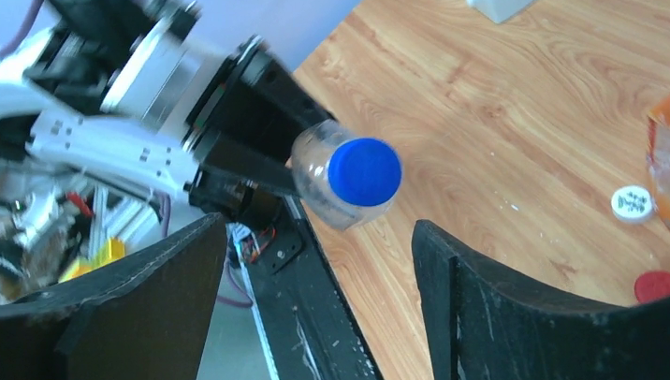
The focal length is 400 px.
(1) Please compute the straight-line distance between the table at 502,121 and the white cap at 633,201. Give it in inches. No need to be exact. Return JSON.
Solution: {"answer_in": 6}
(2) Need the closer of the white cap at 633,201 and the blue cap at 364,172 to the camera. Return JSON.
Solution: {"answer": "blue cap"}
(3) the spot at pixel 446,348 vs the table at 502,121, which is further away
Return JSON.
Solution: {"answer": "table at 502,121"}
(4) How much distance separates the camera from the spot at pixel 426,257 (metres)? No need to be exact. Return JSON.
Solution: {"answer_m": 0.12}
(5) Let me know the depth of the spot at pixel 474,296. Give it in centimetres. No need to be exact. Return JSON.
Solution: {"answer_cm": 8}
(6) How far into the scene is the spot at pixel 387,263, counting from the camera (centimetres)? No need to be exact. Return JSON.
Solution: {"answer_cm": 47}
